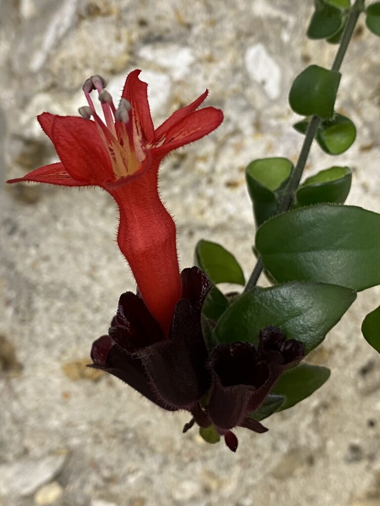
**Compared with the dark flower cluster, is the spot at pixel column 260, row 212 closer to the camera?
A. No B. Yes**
A

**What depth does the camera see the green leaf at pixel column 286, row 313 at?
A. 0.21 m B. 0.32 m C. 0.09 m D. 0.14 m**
D

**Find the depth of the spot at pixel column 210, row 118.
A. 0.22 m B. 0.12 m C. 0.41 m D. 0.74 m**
B

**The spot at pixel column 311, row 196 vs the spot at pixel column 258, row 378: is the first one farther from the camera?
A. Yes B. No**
A

